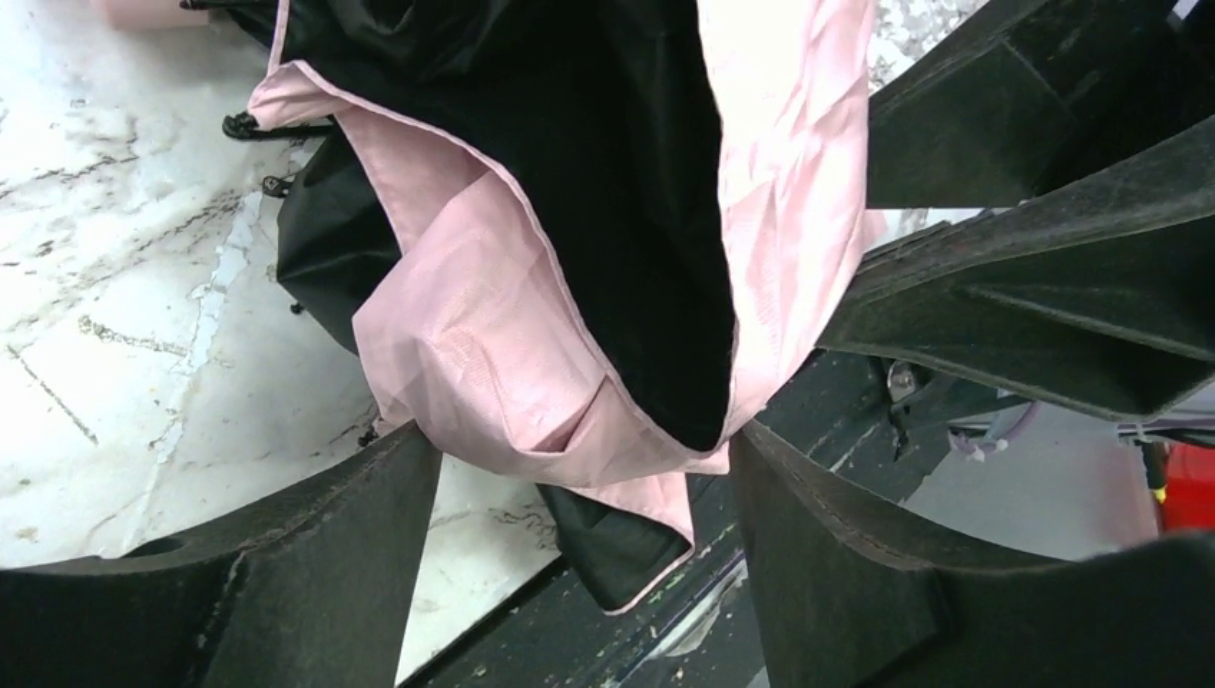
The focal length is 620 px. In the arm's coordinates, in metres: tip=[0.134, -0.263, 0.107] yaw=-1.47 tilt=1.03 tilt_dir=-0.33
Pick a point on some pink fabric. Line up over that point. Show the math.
Pink fabric: pixel (487, 366)
Going straight down, the gripper lands at: (583, 429)
Offset right in the image ≈ -0.032 m
Offset up in the image ≈ 0.015 m
Image right, in the arm's axes = (cos(yaw), sin(yaw)) = (cos(-1.47), sin(-1.47)) = (0.101, -0.995)
Image up, in the arm's axes = (-sin(yaw), cos(yaw)) = (0.995, 0.101)
Move = offset right × image right + offset up × image up = -0.032 × (0.101, -0.995) + 0.015 × (0.995, 0.101) = (0.012, 0.033) m
Goal = tip + move = (0.134, -0.263) + (0.012, 0.033) = (0.146, -0.230) m
Distance to move = √(0.012² + 0.033²) = 0.035 m
Lined up before the move (within 0.02 m)? 0.035 ≥ 0.02, so no
